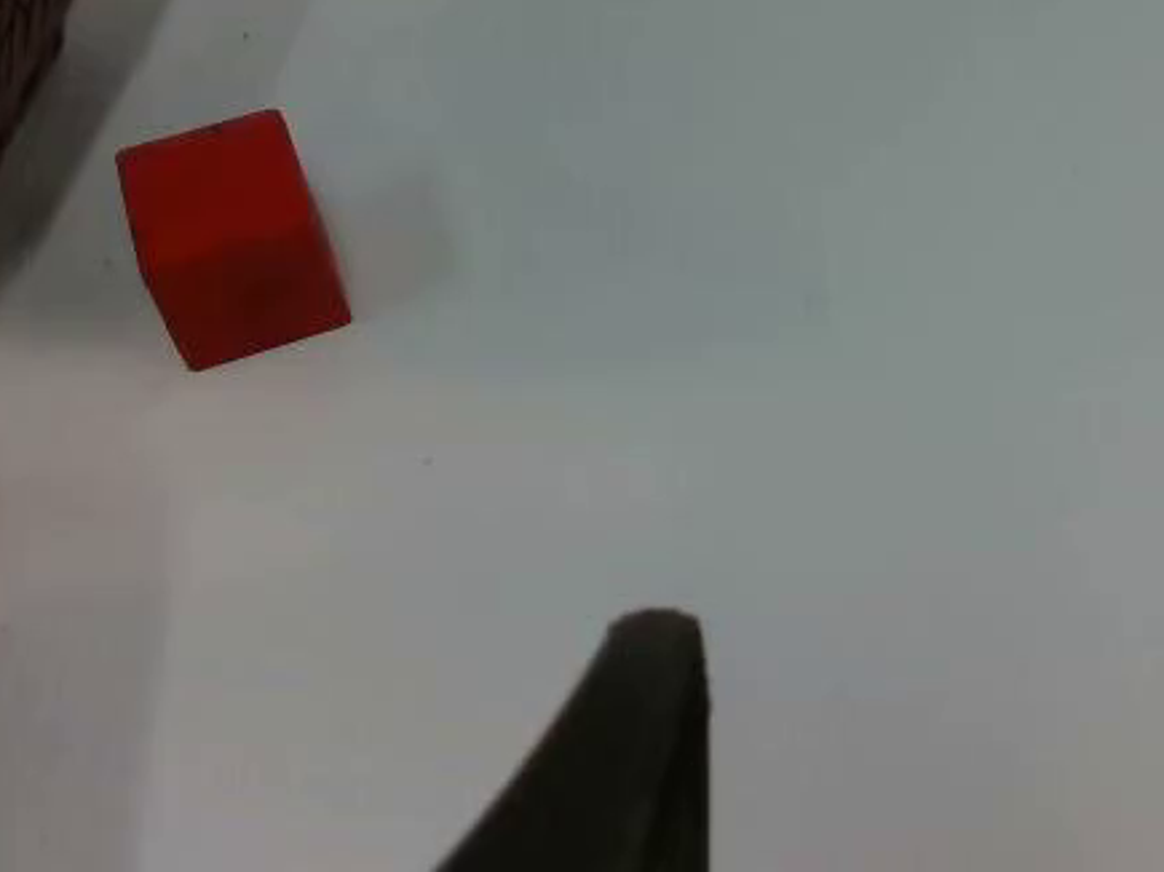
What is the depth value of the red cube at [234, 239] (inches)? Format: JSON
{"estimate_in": 17.9}
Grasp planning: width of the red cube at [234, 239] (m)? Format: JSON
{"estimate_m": 0.049}
